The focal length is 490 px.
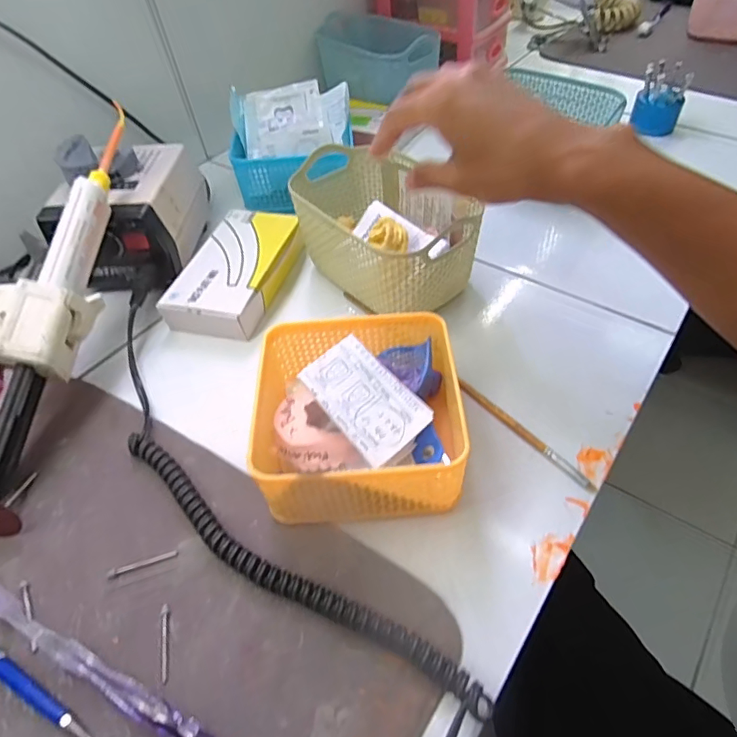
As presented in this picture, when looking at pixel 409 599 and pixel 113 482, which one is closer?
pixel 409 599

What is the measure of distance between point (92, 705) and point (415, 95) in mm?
402

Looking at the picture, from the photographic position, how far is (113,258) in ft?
1.557

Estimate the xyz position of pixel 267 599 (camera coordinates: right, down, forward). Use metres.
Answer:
(-0.060, 0.140, 0.294)

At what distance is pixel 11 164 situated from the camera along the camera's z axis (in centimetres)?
62.8

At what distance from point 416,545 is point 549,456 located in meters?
0.116

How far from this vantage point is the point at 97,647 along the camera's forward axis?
0.284 m

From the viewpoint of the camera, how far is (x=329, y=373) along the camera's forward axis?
0.329 meters

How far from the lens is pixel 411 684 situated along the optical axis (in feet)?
0.840

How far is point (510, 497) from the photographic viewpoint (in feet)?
1.071

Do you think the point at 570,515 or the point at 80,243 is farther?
the point at 80,243

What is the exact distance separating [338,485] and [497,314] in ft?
0.777

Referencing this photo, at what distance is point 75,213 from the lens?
0.392 meters

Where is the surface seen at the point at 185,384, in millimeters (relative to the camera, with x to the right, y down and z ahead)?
(-156, 16, 444)

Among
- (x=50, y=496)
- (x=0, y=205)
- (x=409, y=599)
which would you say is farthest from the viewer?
(x=0, y=205)

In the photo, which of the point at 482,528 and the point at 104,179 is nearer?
the point at 482,528

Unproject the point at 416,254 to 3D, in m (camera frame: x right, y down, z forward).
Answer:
(0.039, -0.086, 0.385)

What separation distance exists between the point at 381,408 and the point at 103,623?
209 mm

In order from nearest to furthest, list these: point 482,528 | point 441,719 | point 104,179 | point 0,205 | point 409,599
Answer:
point 441,719 < point 409,599 < point 482,528 < point 104,179 < point 0,205

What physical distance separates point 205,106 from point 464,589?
0.730 metres

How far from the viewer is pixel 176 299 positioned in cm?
44.6

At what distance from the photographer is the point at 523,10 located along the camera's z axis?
0.896 m

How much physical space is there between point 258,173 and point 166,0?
12.57 inches
